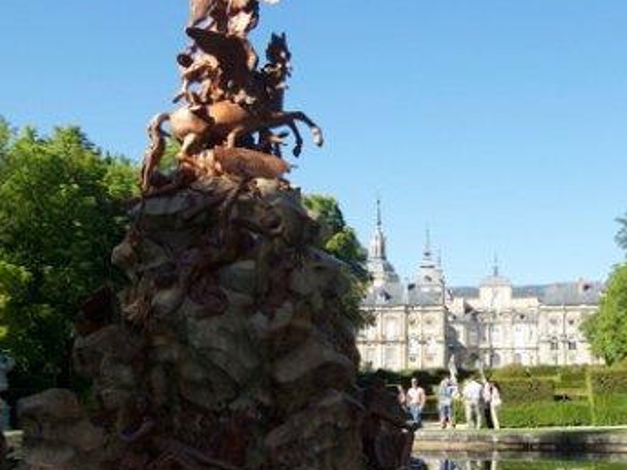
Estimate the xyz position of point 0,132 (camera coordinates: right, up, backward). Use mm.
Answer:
(-13539, 4479, -46371)

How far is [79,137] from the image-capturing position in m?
48.8

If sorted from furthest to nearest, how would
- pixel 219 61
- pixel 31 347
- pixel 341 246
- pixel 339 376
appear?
pixel 341 246, pixel 31 347, pixel 219 61, pixel 339 376

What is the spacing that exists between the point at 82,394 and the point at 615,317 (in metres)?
36.1

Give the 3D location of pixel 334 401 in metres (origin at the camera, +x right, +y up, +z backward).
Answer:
(0.27, -2.13, -13.14)

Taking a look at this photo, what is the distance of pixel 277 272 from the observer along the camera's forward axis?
14.3 meters

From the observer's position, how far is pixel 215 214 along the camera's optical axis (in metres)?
14.7

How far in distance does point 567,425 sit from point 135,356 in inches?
751

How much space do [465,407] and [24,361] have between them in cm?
1674

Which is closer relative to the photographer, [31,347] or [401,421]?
[401,421]

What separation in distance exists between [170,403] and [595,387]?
72.1 feet

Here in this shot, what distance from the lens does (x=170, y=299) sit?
1395cm

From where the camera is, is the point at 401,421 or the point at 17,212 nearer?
the point at 401,421

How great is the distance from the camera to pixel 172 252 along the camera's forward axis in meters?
14.9

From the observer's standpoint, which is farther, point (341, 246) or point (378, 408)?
point (341, 246)

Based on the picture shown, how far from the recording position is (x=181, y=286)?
46.0ft

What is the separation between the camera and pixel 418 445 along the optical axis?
26.2 meters

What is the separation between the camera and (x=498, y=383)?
34038mm

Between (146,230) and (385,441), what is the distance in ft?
15.1

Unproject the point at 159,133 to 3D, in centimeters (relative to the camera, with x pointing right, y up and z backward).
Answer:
(-243, 161, -1668)

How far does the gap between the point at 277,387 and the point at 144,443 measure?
1918 mm

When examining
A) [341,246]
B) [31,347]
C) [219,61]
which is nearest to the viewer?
[219,61]

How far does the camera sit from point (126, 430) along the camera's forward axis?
559 inches
